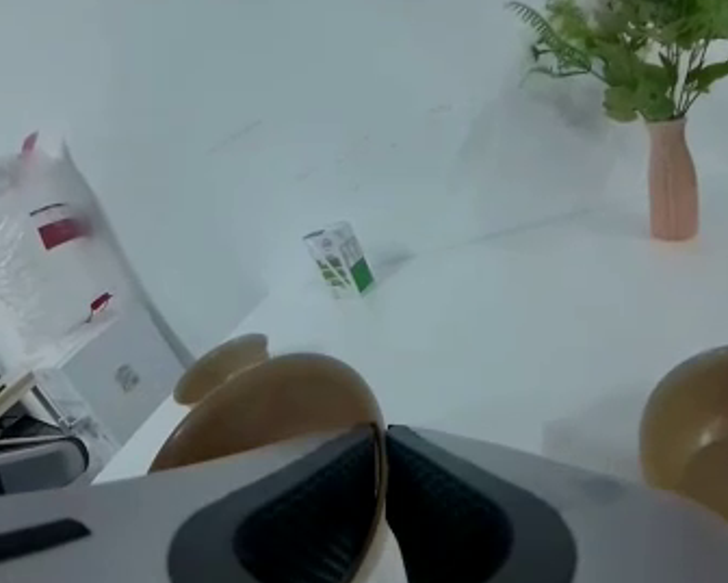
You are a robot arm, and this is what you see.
[INFO] distance from camera to the bowl seen at (254, 404): 14.9 centimeters.
[INFO] depth of the point at (380, 295): 45.6 centimeters.
[INFO] Euclidean the point at (534, 360)–the bowl seen at (254, 404): 20.8 centimeters.
[INFO] the point at (534, 360) vs the point at (432, 152) closest: The point at (534, 360).
[INFO] the point at (412, 27) vs the point at (648, 350) nearer: The point at (648, 350).
[INFO] straight-line distance the point at (380, 295) to the point at (657, 432): 36.8 centimeters.
[INFO] depth order the point at (657, 432) vs the point at (631, 480) - farther: The point at (631, 480).
